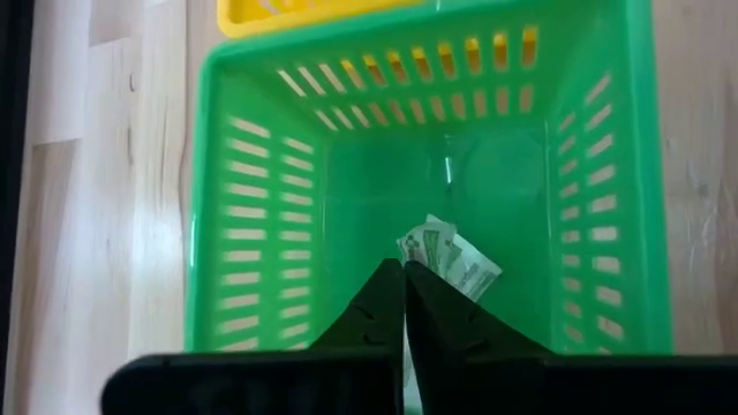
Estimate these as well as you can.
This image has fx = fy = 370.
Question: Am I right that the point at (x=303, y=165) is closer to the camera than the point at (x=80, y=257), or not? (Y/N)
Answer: Y

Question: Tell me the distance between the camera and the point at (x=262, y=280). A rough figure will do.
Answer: 13 cm

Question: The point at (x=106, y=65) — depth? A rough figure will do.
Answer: 21 cm

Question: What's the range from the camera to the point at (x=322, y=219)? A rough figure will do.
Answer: 15 cm

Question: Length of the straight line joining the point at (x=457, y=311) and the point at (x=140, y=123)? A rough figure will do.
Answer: 20 cm

